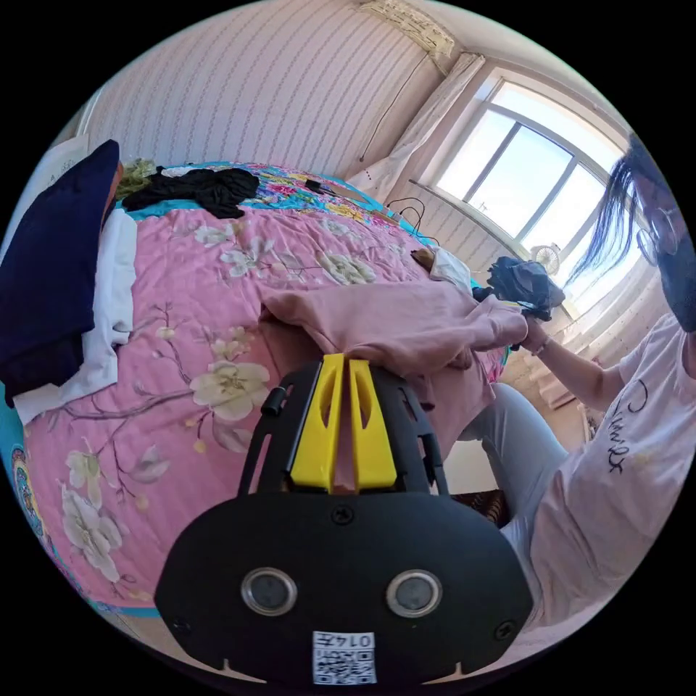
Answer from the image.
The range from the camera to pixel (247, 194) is 22.5in.
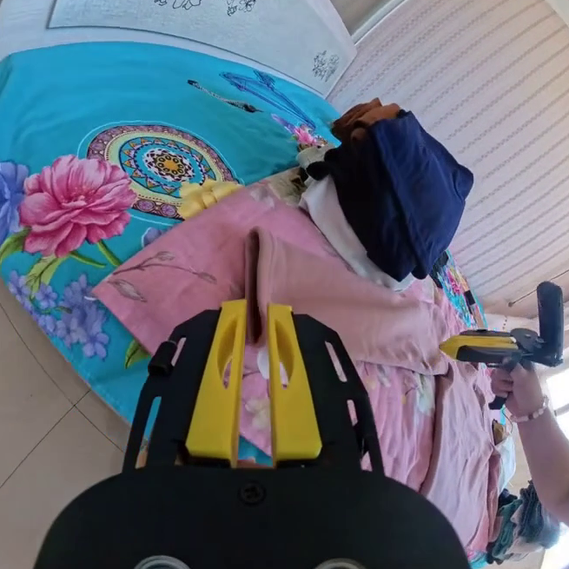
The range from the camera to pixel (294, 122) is 25.7in.
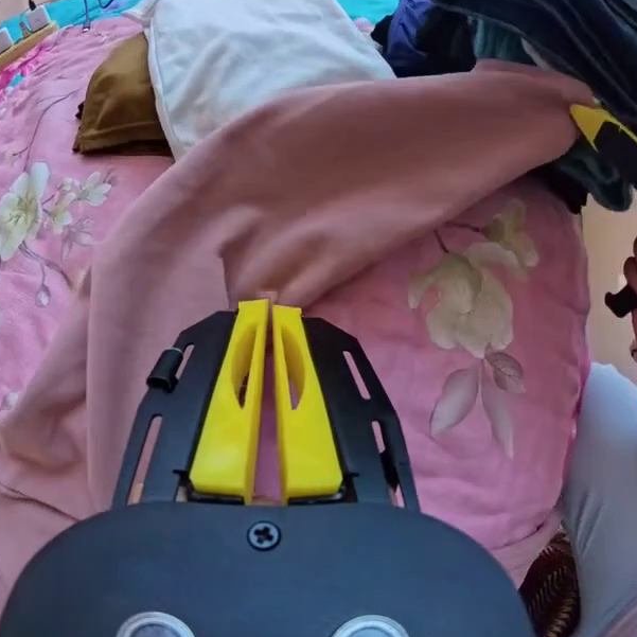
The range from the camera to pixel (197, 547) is 1.7in.
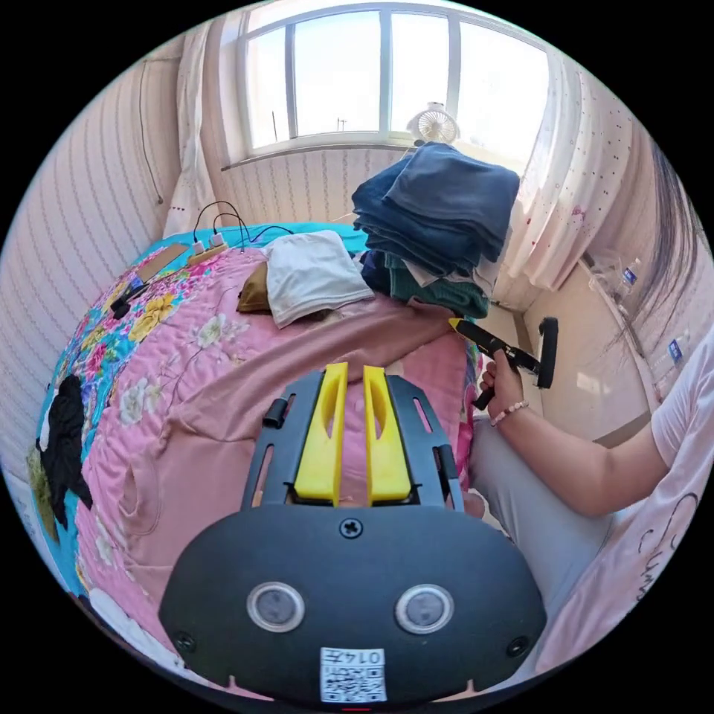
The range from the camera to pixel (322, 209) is 42.3in.
